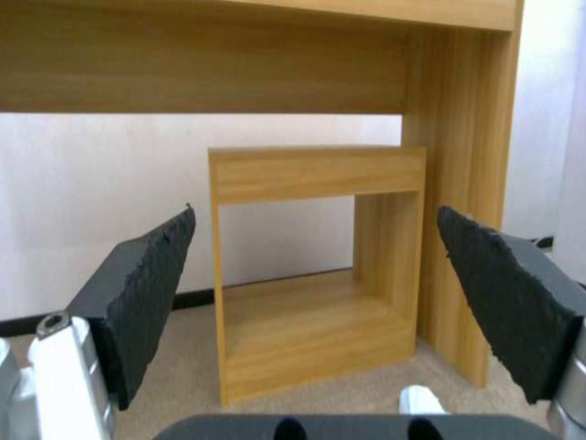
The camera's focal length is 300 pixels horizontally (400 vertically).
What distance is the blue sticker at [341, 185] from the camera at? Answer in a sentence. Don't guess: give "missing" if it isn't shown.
missing
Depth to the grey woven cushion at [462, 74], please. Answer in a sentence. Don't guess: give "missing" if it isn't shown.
missing
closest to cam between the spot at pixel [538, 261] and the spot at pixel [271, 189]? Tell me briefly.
The spot at pixel [538, 261], by the look of it.
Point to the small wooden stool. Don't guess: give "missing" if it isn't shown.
[317, 176]
